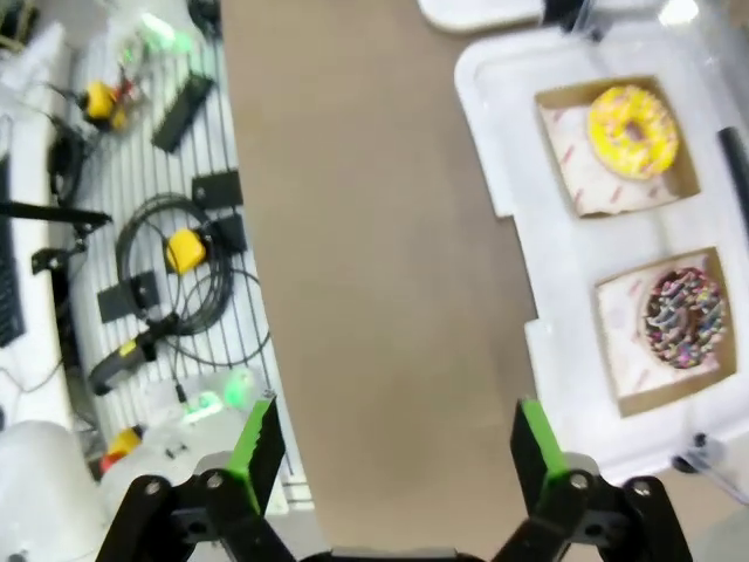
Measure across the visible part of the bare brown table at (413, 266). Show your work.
Physical size ≈ 26.9 cm
Opposite edges: (263, 298), (518, 244)
Size in the image = √((518 − 263)² + (298 − 244)²) = 261 px
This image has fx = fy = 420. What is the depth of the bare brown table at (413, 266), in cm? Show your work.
Distance = focal length × physical size / size in the image = 420 × 26.9 / 261 = 43.3 cm
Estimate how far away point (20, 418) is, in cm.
65.6
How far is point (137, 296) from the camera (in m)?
0.64
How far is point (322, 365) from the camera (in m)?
0.43
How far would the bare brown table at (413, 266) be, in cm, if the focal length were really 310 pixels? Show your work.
Distance = focal length × physical size / size in the image = 310 × 26.9 / 261 = 32.0 cm
